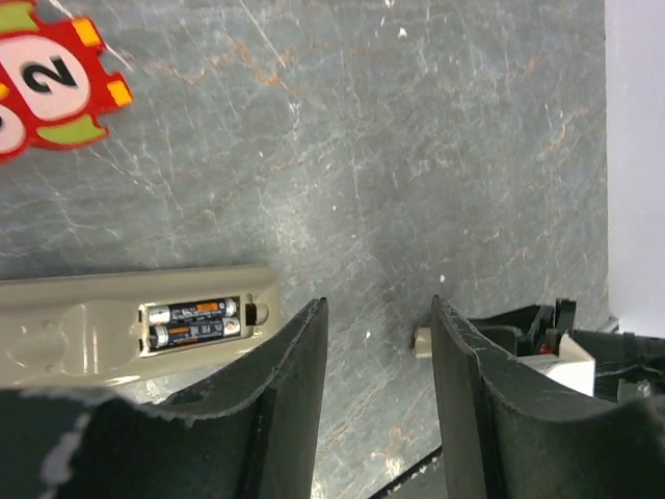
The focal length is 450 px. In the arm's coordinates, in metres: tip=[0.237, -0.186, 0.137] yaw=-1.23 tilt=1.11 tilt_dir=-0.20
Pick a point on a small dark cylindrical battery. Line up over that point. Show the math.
Small dark cylindrical battery: pixel (208, 309)
Spot straight below the gripper: (221, 288)
Offset right in the image ≈ -0.006 m
Offset up in the image ≈ -0.010 m
Image right, in the arm's axes = (cos(yaw), sin(yaw)) = (cos(-1.23), sin(-1.23)) = (0.334, -0.942)
Image up, in the arm's axes = (-sin(yaw), cos(yaw)) = (0.942, 0.334)
Move = offset right * image right + offset up * image up = -0.006 * (0.334, -0.942) + (-0.010) * (0.942, 0.334) = (-0.011, 0.002) m
Goal = tip + move = (0.237, -0.186) + (-0.011, 0.002) = (0.226, -0.184) m
Distance to move = sqrt((-0.011)^2 + 0.002^2) = 0.011 m
Lined up before the move (within 0.02 m)? 0.011 < 0.02, so yes
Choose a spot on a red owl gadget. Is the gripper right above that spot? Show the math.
Red owl gadget: pixel (27, 88)
Spot straight below the gripper: (221, 288)
Offset right in the image ≈ -0.078 m
Offset up in the image ≈ 0.081 m
Image right, in the arm's axes = (cos(yaw), sin(yaw)) = (cos(-1.23), sin(-1.23)) = (0.334, -0.942)
Image up, in the arm's axes = (-sin(yaw), cos(yaw)) = (0.942, 0.334)
Move = offset right * image right + offset up * image up = -0.078 * (0.334, -0.942) + 0.081 * (0.942, 0.334) = (0.050, 0.101) m
Goal = tip + move = (0.237, -0.186) + (0.050, 0.101) = (0.287, -0.085) m
Distance to move = sqrt(0.050^2 + 0.101^2) = 0.113 m
Lined up (within 0.02 m)? 0.113 >= 0.02, so no
